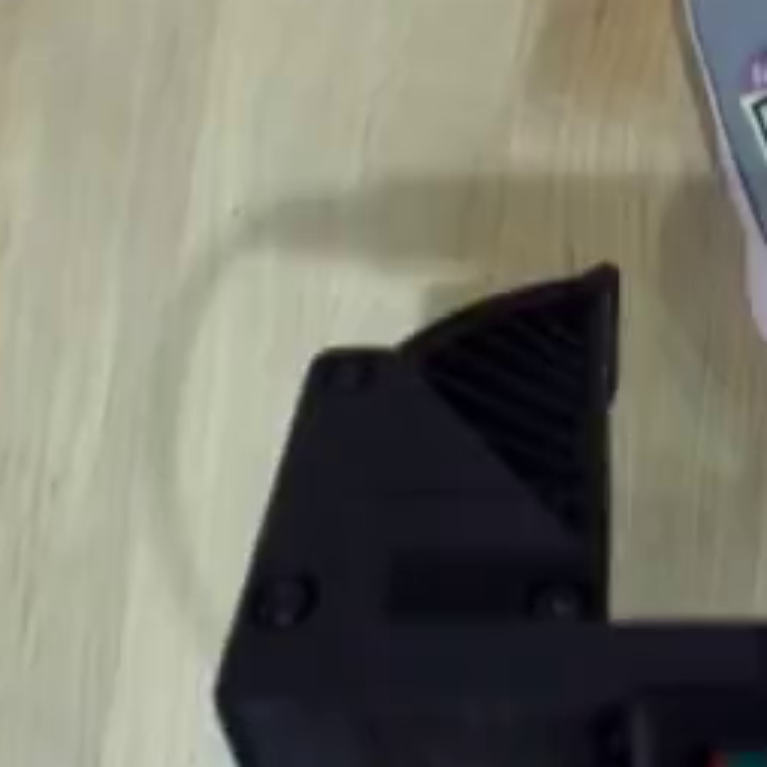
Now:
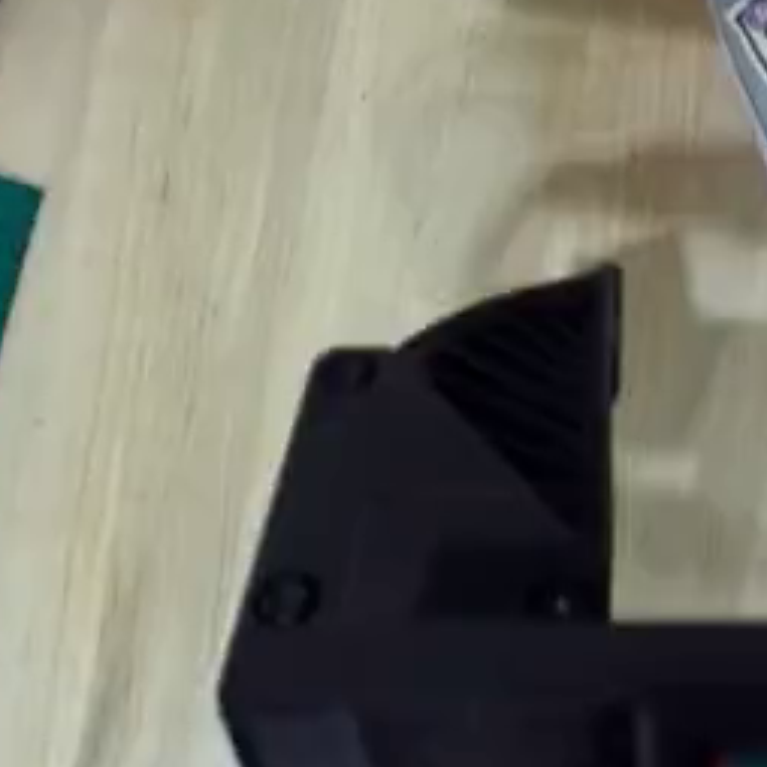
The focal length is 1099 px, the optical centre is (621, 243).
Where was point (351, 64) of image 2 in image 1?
[217, 172]
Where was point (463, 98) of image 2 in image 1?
[361, 206]
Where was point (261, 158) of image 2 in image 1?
[105, 292]
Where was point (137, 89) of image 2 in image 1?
out of view
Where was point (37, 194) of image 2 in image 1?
out of view
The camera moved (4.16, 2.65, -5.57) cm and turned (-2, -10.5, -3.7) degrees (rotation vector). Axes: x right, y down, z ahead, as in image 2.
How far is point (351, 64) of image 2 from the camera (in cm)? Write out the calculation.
Match in image 1: (217, 172)
Lens distortion: small
With the camera's turn undone = (217, 172) rotated by (2, 10.5, 3.7) degrees = (439, 119)
Disparity in x = 439 − 351 = 88 px
Pixels from centre = 439 − 621 = -182 px
Depth = (focal length × move right − pixels from centre × move ahead) / disparity = (1099 × 4.16 − (-182) × (-5.57)) / 88 = (4571.84 − 1013.74) / 88 = 3558.1 / 88 = 40.4 cm
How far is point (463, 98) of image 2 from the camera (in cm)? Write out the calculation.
Match in image 1: (361, 206)
Lens distortion: small
With the camera's turn undone = (361, 206) rotated by (2, 10.5, 3.7) degrees = (571, 159)
Disparity in x = 571 − 463 = 108 px
Pixels from centre = 571 − 621 = -50 px
Depth = (focal length × move right − pixels from centre × move ahead) / disparity = (1099 × 4.16 − (-50) × (-5.57)) / 108 = (4571.84 − 278.5) / 108 = 4293.34 / 108 = 39.8 cm
